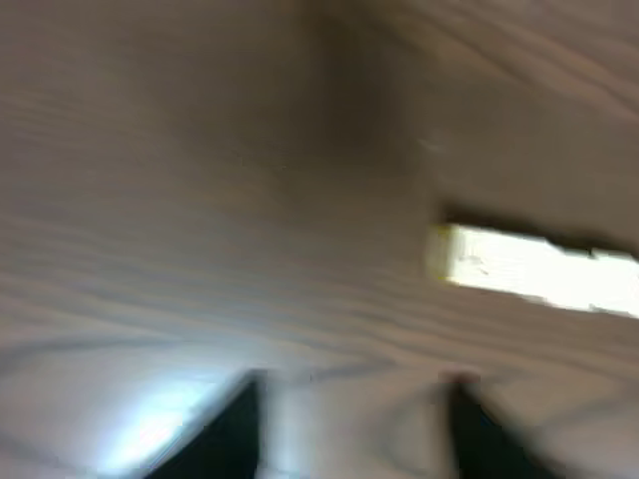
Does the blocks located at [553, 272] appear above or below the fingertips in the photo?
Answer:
above
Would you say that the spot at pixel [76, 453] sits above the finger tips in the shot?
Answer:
no
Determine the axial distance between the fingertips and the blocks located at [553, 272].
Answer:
5.5 in
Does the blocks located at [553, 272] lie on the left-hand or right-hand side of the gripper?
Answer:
right
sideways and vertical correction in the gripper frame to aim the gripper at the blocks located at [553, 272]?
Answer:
4.4 in right; 2.0 in down
